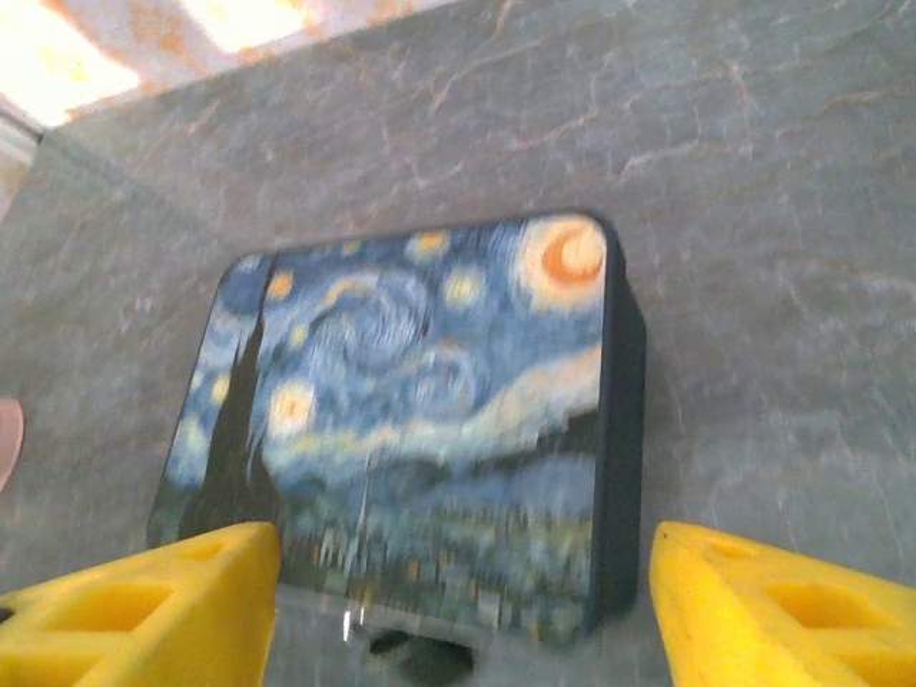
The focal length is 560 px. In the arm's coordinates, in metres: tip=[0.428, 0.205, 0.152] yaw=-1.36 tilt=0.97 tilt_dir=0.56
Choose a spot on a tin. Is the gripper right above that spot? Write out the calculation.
Tin: at (417, 415)
Spot straight below the gripper: (570, 566)
Gap right in the picture: about -0.045 m
Gap up in the picture: about 0.046 m
Picture right, in the arm's axes = (cos(yaw), sin(yaw)) = (cos(-1.36), sin(-1.36)) = (0.209, -0.978)
Picture up, in the arm's axes = (-sin(yaw), cos(yaw)) = (0.978, 0.209)
Move = gap right * picture right + gap up * picture up = -0.045 * (0.209, -0.978) + 0.046 * (0.978, 0.209) = (0.036, 0.054) m
New position = tip + move = (0.428, 0.205) + (0.036, 0.054) = (0.464, 0.259) m
Length of the move = sqrt(0.036^2 + 0.054^2) = 0.065 m
Lined up (within 0.02 m)? 0.065 >= 0.02, so no
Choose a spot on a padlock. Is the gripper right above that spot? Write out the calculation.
Padlock: at (422, 660)
Spot straight below the gripper: (570, 566)
Gap right in the picture: about -0.071 m
Gap up in the picture: about -0.028 m
Picture right, in the arm's axes = (cos(yaw), sin(yaw)) = (cos(-1.36), sin(-1.36)) = (0.209, -0.978)
Picture up, in the arm's axes = (-sin(yaw), cos(yaw)) = (0.978, 0.209)
Move = gap right * picture right + gap up * picture up = -0.071 * (0.209, -0.978) + (-0.028) * (0.978, 0.209) = (-0.042, 0.064) m
New position = tip + move = (0.428, 0.205) + (-0.042, 0.064) = (0.386, 0.269) m
Length of the move = sqrt((-0.042)^2 + 0.064^2) = 0.077 m
Lined up (within 0.02 m)? 0.077 >= 0.02, so no
